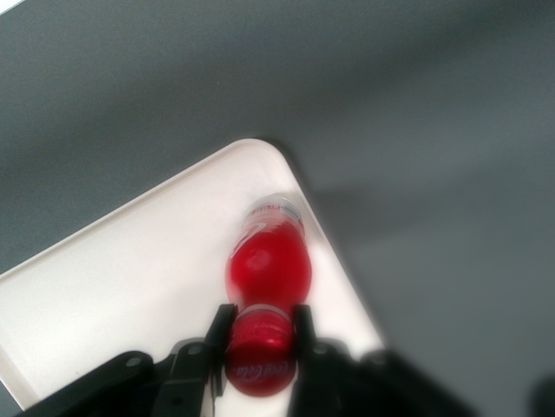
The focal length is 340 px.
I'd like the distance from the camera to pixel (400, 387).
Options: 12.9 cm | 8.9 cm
8.9 cm
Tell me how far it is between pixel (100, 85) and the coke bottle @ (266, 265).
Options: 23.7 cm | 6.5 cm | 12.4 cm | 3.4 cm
23.7 cm
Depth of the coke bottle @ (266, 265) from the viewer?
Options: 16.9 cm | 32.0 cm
16.9 cm
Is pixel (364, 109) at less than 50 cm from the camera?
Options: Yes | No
Yes
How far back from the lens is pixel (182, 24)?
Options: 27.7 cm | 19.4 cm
27.7 cm
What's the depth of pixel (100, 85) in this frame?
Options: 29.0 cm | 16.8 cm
29.0 cm
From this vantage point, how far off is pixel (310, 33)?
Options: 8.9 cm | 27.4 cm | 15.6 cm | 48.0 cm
27.4 cm
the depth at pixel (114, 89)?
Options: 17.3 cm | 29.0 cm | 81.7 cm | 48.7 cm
29.0 cm
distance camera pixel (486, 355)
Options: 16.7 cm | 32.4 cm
32.4 cm
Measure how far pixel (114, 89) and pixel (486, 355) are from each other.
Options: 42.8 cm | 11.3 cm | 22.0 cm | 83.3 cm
42.8 cm
